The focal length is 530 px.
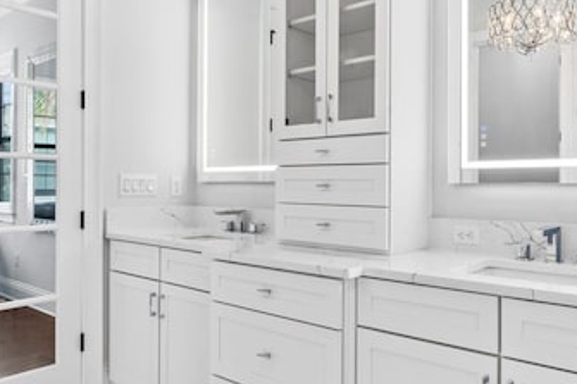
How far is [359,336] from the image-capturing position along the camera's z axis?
1.63 m

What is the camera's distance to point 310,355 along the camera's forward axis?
173 cm

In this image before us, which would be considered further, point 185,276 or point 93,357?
point 93,357

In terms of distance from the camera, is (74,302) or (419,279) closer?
(419,279)

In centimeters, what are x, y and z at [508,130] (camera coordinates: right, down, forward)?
(84, -24, 189)

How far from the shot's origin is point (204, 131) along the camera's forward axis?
3.24 meters

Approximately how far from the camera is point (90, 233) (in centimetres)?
288

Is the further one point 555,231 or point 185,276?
point 185,276

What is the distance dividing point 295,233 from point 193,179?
4.22 ft

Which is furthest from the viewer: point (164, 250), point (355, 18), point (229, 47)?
point (229, 47)

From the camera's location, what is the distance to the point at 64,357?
2.80 metres

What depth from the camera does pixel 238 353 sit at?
1.96 metres

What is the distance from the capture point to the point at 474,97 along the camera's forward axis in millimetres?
1991

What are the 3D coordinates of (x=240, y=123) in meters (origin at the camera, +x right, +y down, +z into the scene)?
(-0.25, -0.39, 3.03)

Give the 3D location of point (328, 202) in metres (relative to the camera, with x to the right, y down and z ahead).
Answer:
(0.17, 0.04, 2.08)

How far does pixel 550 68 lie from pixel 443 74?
42cm

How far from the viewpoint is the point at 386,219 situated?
1888 mm

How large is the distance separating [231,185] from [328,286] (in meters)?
1.49

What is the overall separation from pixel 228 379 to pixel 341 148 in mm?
964

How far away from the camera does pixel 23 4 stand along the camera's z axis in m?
2.69

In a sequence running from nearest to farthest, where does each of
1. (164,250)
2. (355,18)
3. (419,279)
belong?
(419,279) → (355,18) → (164,250)

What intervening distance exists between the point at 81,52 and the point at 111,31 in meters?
0.21

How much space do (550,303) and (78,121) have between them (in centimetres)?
243
